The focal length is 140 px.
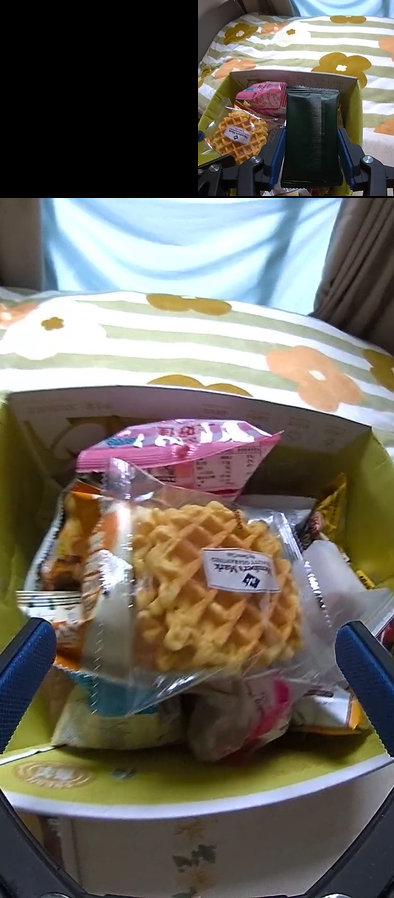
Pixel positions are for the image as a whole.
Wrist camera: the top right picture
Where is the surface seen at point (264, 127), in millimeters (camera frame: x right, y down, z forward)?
(-47, 43, 208)

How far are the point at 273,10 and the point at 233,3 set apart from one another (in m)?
0.44

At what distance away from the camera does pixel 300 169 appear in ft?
0.35

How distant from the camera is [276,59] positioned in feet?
2.71

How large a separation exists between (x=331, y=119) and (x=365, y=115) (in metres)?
0.42

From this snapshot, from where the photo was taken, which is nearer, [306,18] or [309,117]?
[309,117]

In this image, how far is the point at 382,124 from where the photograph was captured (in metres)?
0.41

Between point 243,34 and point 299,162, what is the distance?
46.47 inches

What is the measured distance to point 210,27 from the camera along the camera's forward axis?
3.323ft

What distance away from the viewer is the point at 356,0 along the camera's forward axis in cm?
97.3

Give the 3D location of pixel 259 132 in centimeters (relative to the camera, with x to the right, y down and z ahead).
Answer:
(-5.3, 4.9, 19.7)

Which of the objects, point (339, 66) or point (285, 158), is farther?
point (339, 66)

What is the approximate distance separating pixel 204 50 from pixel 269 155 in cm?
128.1

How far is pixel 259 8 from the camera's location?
49.31 inches

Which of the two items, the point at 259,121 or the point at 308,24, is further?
the point at 308,24

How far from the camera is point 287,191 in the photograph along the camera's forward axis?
165 millimetres

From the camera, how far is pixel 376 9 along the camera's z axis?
3.150 feet
